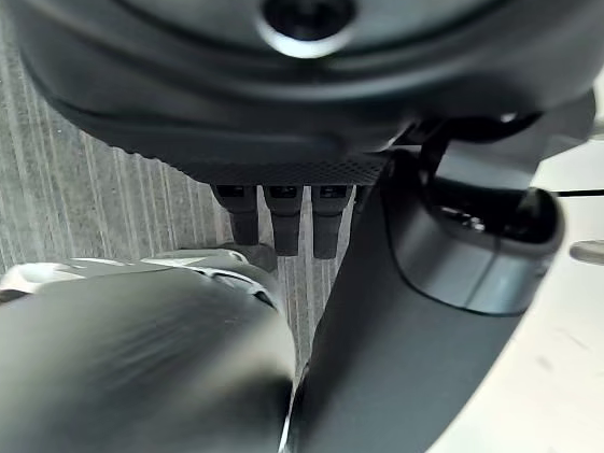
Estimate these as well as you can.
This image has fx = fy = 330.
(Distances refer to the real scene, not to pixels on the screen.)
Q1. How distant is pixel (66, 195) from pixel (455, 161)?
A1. ~70.8cm

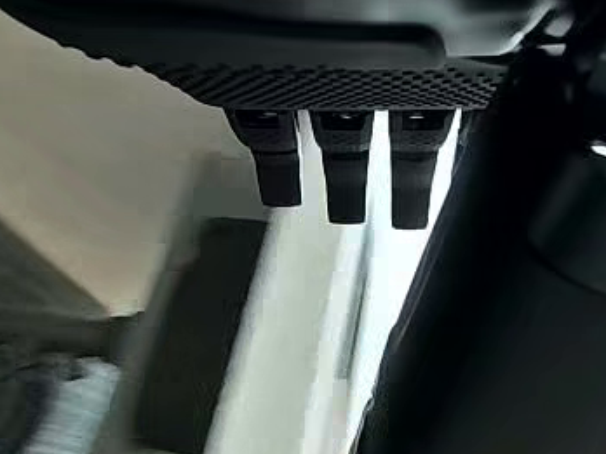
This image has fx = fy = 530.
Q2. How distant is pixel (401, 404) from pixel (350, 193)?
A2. ~11.2cm

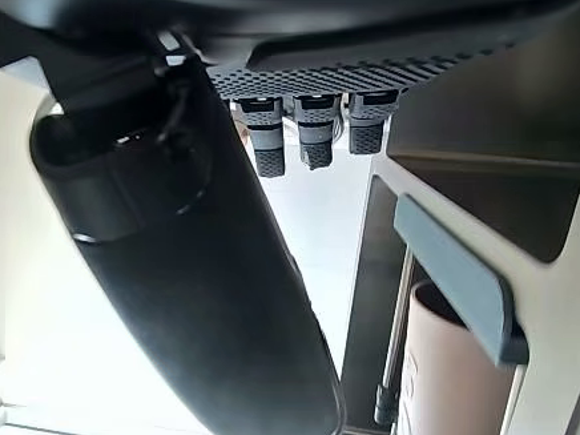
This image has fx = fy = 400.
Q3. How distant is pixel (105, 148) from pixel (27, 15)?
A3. ~2.0cm

